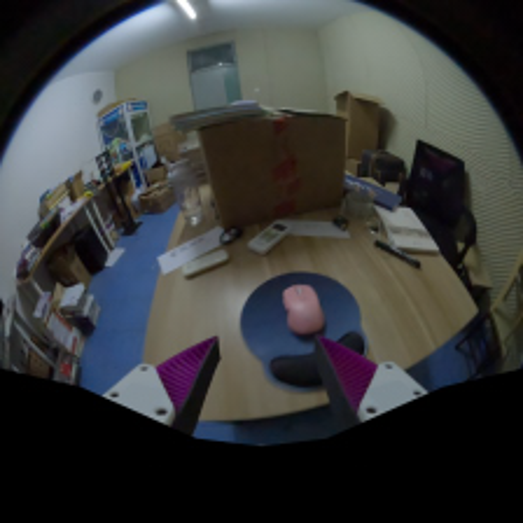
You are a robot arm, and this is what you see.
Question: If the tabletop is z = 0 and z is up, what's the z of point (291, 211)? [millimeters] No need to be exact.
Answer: approx. 16 mm

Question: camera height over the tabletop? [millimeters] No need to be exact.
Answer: approx. 335 mm

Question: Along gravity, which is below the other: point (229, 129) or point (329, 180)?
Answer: point (329, 180)

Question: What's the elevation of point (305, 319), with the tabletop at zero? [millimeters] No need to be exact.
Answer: approx. 38 mm

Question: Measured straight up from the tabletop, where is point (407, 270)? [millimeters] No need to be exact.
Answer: approx. 0 mm

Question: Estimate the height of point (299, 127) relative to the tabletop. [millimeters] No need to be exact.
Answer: approx. 274 mm

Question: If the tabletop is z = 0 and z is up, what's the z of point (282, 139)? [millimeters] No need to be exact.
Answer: approx. 243 mm

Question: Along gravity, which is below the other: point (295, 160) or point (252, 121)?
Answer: point (295, 160)

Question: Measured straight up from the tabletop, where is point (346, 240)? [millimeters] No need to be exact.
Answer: approx. 0 mm

